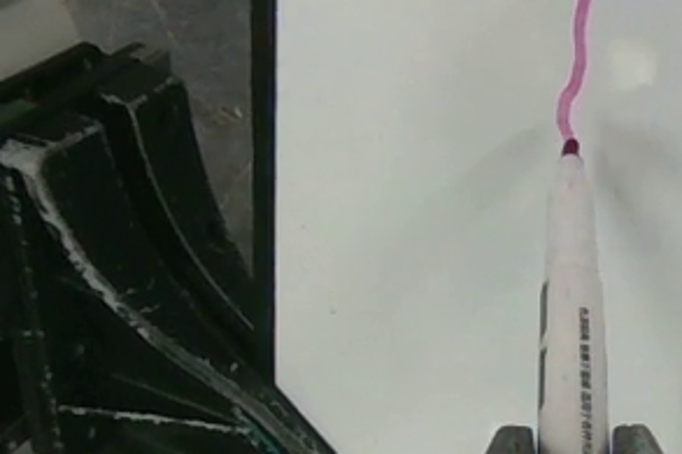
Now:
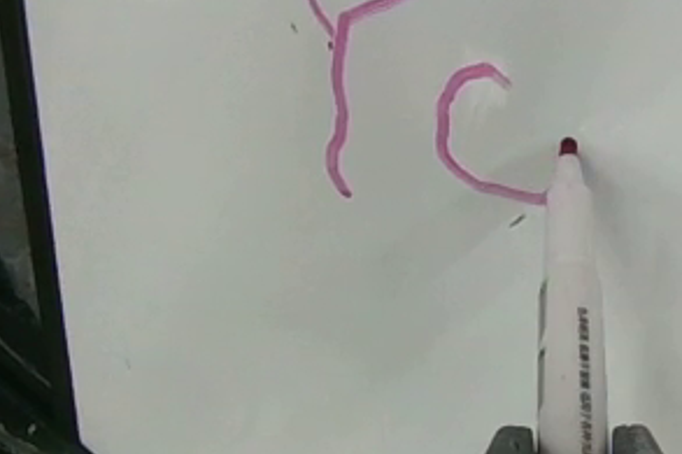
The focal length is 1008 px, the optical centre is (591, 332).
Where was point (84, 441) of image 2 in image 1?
[279, 384]
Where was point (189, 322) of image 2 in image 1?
[396, 272]
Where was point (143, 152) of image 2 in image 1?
[373, 96]
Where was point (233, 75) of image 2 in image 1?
[475, 19]
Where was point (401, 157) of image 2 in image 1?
[636, 109]
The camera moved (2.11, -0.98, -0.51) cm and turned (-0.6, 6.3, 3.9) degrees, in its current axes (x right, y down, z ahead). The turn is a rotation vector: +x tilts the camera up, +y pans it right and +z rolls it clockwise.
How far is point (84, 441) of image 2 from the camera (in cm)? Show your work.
Same point in image 1: (279, 384)
Lens distortion: small
With the camera's turn undone = (279, 384) rotated by (0.6, -6.3, -3.9) degrees = (157, 401)
Shift in x = 157 − 84 = 73 px
Pixels from centre = 157 − 591 = -434 px
Depth = (focal length × move right − pixels from centre × move ahead) / shift = (1008 × 2.11 − (-434) × (-0.51)) / 73 = (2126.88 − 221.34) / 73 = 1905.54 / 73 = 26.1 cm
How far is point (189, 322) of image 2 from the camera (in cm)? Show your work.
Same point in image 1: (396, 272)
Lens distortion: small
With the camera's turn undone = (396, 272) rotated by (0.6, -6.3, -3.9) degrees = (274, 277)
Shift in x = 274 − 189 = 85 px
Pixels from centre = 274 − 591 = -317 px
Depth = (focal length × move right − pixels from centre × move ahead) / shift = (1008 × 2.11 − (-317) × (-0.51)) / 85 = (2126.88 − 161.67) / 85 = 1965.21 / 85 = 23.1 cm
